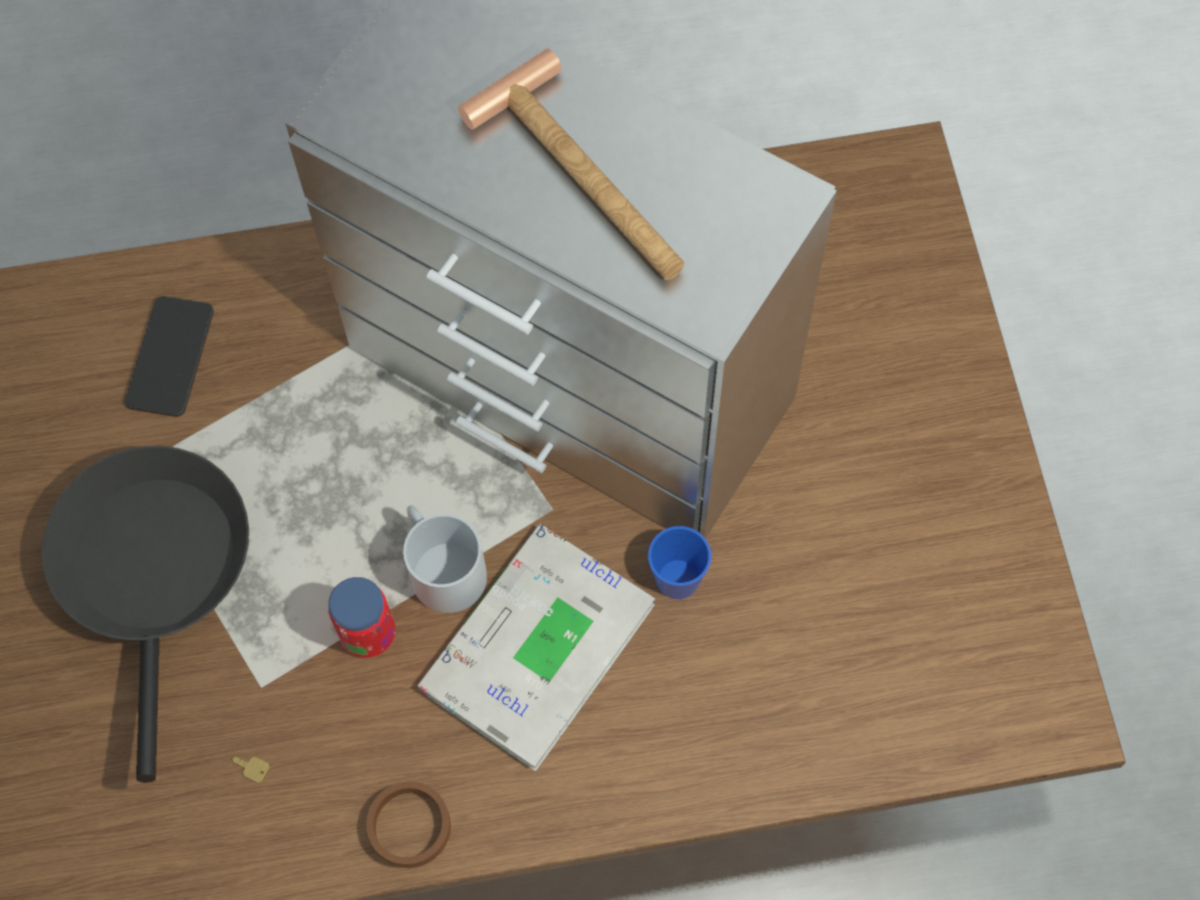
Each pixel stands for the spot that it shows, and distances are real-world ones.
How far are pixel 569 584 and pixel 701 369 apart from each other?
0.472 m

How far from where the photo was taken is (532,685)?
83.96 inches

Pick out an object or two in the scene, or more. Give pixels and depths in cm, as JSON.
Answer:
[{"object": "hammer", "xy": [568, 153], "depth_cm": 184.0}, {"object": "book", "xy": [537, 646], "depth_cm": 215.1}]

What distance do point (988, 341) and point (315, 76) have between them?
148.4cm

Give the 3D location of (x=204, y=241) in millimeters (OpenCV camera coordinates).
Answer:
(-500, -264, 2389)

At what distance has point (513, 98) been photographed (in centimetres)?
186.7

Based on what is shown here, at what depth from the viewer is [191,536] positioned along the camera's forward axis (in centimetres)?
222.8

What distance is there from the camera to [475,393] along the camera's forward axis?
2.095 metres

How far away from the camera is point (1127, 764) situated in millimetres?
2813

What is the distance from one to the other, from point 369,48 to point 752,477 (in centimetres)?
69.2

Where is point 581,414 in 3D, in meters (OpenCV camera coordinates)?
(-0.020, -0.039, 2.066)

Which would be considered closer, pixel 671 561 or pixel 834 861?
pixel 671 561

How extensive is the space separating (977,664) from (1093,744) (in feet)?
0.507

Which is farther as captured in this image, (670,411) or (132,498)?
(132,498)

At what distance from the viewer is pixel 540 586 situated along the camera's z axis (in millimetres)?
2179

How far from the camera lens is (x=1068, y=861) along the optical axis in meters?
2.758

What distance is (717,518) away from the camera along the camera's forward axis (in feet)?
7.303

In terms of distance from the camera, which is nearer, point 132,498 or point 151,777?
point 151,777
